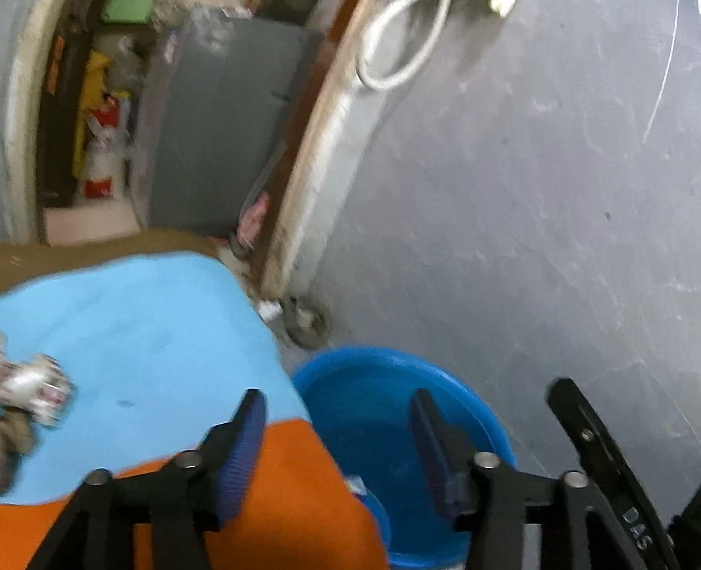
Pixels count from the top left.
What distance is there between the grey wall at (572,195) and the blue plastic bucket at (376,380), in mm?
Around 457 mm.
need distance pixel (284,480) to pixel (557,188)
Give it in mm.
It's about 592 mm.
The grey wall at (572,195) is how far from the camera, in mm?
Maybe 456 mm.
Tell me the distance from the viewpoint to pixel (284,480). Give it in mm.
I'd say 118 mm.
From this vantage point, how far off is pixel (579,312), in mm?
It's 461 mm away.
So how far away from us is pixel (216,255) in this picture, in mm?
Looks like 260 mm.
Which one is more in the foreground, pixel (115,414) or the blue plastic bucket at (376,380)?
Closer: pixel (115,414)
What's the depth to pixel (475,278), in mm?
Pixel (475,278) sits about 620 mm away.
